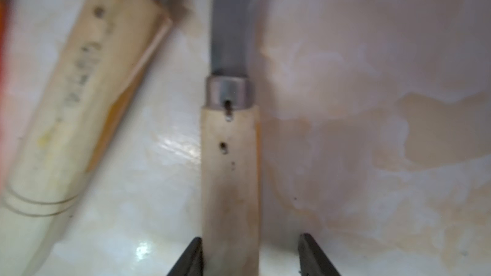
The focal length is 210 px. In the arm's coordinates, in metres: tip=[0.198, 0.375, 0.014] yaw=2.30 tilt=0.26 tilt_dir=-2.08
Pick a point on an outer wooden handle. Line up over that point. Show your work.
Outer wooden handle: at (81, 108)
Going straight down, the gripper lands at: (254, 249)
Error right in the picture: about -0.059 m
Error up in the picture: about 0.061 m
Picture right, in the arm's axes = (cos(yaw), sin(yaw)) = (cos(2.30), sin(2.30)) = (-0.666, 0.746)
Picture up, in the arm's axes = (-sin(yaw), cos(yaw)) = (-0.746, -0.666)
Move = error right * picture right + error up * picture up = -0.059 * (-0.666, 0.746) + 0.061 * (-0.746, -0.666) = (-0.006, -0.085) m
Goal = tip + move = (0.198, 0.375) + (-0.006, -0.085) = (0.192, 0.290) m
Length of the move = sqrt((-0.006)^2 + (-0.085)^2) = 0.085 m
Lined up before moving (within 0.02 m)? 0.085 >= 0.02, so no
